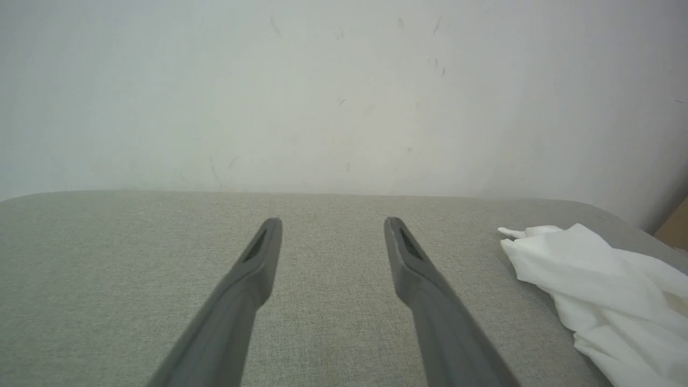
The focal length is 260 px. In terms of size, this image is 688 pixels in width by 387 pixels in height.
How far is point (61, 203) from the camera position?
1.086 feet

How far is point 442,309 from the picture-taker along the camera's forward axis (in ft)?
0.21

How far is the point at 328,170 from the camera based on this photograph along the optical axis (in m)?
0.55

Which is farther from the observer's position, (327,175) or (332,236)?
(327,175)

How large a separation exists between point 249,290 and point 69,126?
1.868 feet

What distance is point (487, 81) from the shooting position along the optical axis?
50.3 cm

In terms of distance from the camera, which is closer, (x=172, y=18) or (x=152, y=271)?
(x=152, y=271)

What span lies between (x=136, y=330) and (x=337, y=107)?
414 mm

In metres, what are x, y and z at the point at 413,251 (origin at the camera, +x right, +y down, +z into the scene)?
(0.023, 0.021, 0.086)

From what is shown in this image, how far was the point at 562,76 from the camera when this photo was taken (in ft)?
1.72

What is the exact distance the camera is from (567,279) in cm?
22.6

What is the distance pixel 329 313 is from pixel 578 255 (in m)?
0.23

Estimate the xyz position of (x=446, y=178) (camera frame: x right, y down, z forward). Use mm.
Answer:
(241, -21, 607)

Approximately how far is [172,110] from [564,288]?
1.875 ft

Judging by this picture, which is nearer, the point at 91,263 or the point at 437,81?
the point at 91,263

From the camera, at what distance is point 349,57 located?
44.3 cm

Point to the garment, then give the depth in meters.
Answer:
(608, 296), 0.202 meters

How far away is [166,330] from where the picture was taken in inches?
7.48
